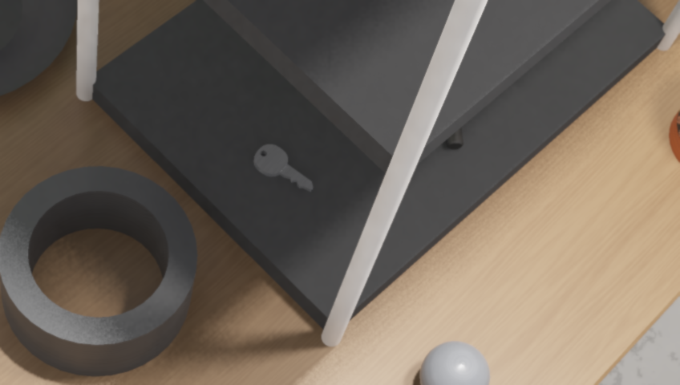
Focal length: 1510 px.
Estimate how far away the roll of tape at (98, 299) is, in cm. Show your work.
Physical size ≈ 11.6 cm
Edge pixels: (98, 166), (98, 375)
Apparent size = 375 − 166 = 209 px
Distance from the camera = focal length × physical size / apparent size = 1510 × 11.6 / 209 = 83.8 cm
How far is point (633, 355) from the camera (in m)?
1.87
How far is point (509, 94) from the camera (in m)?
0.95
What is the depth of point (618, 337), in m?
0.91
